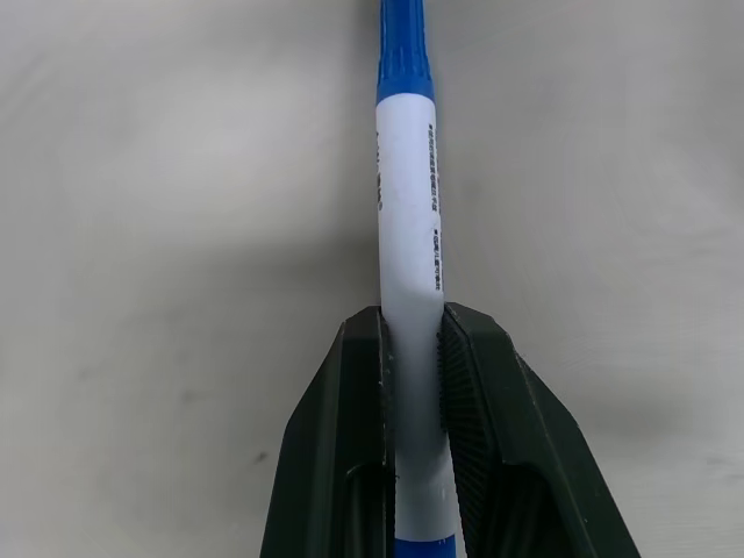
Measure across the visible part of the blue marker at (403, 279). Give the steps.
True span ≈ 1.2 cm
Opposite edges: (380, 281), (440, 277)
Span in pixels = √((440 - 380)² + (281 - 277)²) = 60 px
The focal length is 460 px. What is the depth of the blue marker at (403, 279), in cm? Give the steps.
Distance from the camera = focal length · true span / span in pixels = 460 · 1.2 / 60 = 9.2 cm
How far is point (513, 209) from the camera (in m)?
0.11
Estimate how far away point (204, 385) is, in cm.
11.4
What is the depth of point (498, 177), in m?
0.11
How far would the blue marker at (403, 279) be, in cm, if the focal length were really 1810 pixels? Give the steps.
Distance from the camera = focal length · true span / span in pixels = 1810 · 1.2 / 60 = 36.2 cm
